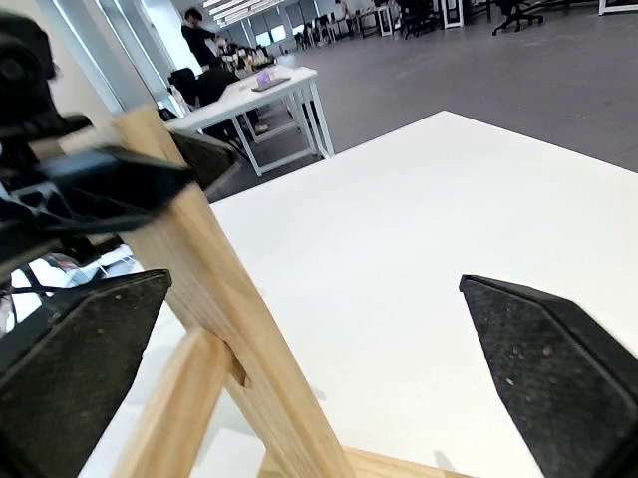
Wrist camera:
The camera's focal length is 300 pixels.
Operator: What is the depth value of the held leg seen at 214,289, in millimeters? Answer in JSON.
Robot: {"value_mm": 113}
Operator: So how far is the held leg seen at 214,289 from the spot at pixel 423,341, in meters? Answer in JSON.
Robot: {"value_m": 0.204}
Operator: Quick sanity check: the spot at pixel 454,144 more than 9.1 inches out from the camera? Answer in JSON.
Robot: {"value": true}
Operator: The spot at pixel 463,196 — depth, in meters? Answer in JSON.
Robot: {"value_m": 0.397}
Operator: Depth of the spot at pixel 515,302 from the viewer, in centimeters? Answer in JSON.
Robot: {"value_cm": 7.2}
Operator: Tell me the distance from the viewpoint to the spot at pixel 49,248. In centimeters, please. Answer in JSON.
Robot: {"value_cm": 12.0}
